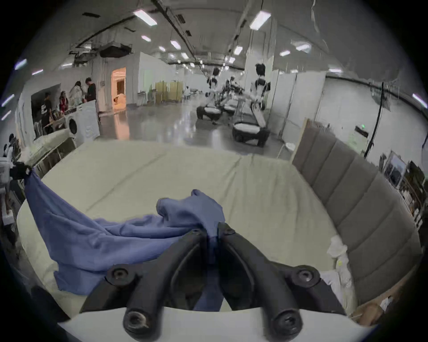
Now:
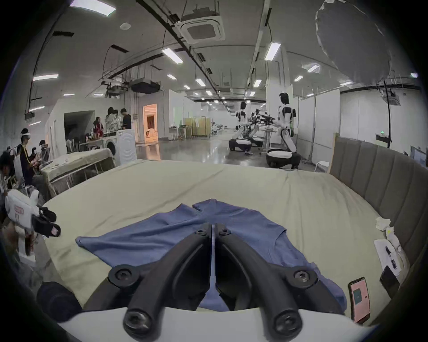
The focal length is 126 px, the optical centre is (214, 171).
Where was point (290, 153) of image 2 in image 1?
[258, 128]
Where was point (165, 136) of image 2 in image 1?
[133, 102]
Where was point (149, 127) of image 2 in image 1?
[118, 92]
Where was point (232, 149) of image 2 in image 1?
[200, 117]
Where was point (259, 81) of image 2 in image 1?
[241, 48]
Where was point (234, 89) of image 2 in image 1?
[213, 54]
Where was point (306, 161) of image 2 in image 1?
[275, 137]
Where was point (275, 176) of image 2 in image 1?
[223, 161]
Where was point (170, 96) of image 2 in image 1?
[141, 60]
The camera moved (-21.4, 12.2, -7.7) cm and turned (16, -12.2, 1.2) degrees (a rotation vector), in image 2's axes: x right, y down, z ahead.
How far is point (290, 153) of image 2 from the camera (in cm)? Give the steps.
In image 1: (258, 128)
Lens distortion: too large to triangulate
Depth ≈ 215.8 cm
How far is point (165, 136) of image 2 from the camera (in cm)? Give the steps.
In image 1: (133, 102)
Lens distortion: too large to triangulate
Depth ≈ 681.1 cm
